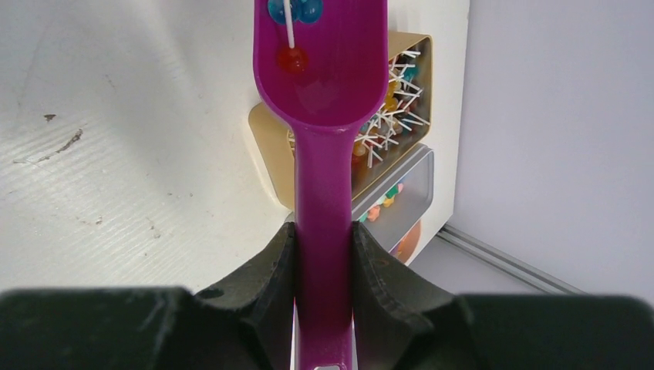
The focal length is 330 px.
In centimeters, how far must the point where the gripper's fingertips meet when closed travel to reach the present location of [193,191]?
15.2

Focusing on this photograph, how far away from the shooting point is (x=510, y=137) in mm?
521

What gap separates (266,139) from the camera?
10.49 inches

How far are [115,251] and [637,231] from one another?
25.10 inches

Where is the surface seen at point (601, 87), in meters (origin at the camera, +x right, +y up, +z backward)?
(0.333, 0.123, -0.401)

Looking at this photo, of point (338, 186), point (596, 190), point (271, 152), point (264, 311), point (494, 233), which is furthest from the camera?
point (494, 233)

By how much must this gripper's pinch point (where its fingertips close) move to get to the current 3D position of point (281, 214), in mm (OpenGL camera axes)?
(-46, -9, -192)

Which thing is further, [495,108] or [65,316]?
[495,108]

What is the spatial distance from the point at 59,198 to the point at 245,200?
13.5 cm

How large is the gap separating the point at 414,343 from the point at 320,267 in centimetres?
7.9

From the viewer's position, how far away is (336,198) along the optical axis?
12.9 cm

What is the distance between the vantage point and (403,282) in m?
0.080

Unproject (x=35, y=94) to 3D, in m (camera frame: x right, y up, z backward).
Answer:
(-0.153, 0.049, -0.173)

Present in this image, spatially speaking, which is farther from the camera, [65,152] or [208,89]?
[208,89]

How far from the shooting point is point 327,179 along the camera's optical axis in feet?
0.423

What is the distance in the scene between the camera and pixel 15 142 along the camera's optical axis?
0.573ft

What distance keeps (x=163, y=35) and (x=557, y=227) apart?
2.049 feet

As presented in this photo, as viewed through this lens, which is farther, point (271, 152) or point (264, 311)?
point (271, 152)

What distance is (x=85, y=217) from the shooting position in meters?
0.212

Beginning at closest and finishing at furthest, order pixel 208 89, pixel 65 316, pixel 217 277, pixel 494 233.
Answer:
pixel 65 316
pixel 208 89
pixel 217 277
pixel 494 233

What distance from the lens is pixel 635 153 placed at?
1.366ft

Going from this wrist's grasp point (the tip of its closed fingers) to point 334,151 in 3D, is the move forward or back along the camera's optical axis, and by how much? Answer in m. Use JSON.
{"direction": "back", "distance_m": 0.019}

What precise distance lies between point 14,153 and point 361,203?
0.260 meters

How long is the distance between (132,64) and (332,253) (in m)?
0.171

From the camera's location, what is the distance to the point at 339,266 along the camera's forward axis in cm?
12.5

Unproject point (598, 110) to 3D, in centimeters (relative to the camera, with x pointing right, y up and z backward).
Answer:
(34.2, 9.8, -41.7)

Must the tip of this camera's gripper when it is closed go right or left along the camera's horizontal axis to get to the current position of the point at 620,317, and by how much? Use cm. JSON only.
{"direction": "right", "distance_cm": 2.9}
